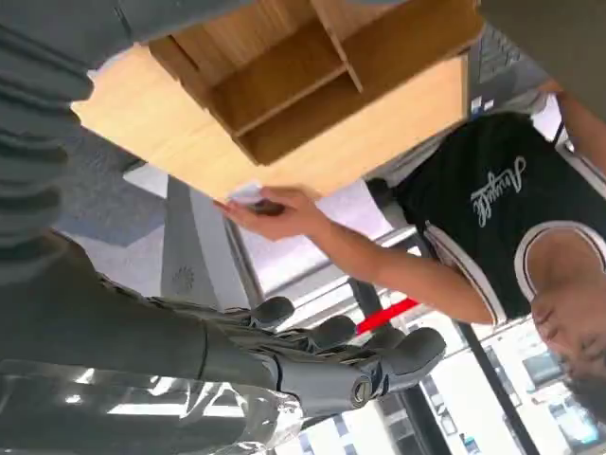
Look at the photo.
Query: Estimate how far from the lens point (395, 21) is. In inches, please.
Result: 12.0 in
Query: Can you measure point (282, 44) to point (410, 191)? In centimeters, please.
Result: 76.5 cm
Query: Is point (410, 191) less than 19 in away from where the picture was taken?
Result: Nope
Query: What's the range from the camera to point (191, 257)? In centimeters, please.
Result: 148.8 cm
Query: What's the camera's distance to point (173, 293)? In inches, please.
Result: 58.4 in
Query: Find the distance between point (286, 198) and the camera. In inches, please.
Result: 25.9 in
